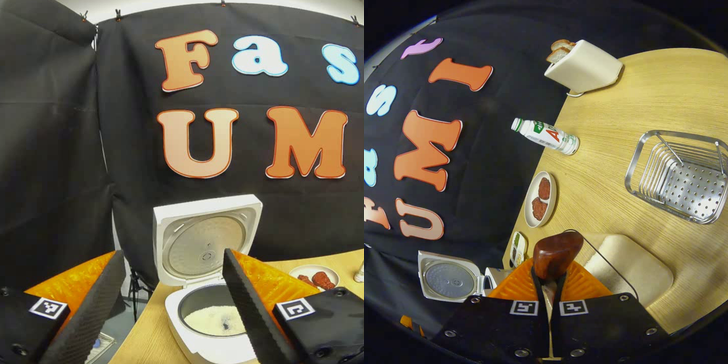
Q: Going by depth from the camera, is the spot at <30, 201> the nearer one relative to the spot at <175, 296>?
A: no
Q: How far does the camera sit from the spot at <57, 100>, in cm? Digits only.
A: 57.8
Q: does the spot at <36, 279> sit further than 100 cm away from the lens
A: no
Q: Is the spot at <139, 201> more distant from the camera than 200 cm?
A: no
Q: Check: the spot at <263, 173> nearer than 40 cm to camera?
A: no
Q: Not the pixel distance, the real one: how far is the spot at <263, 173> from the spot at <30, 201>, in cm? Digits only.
A: 79.6
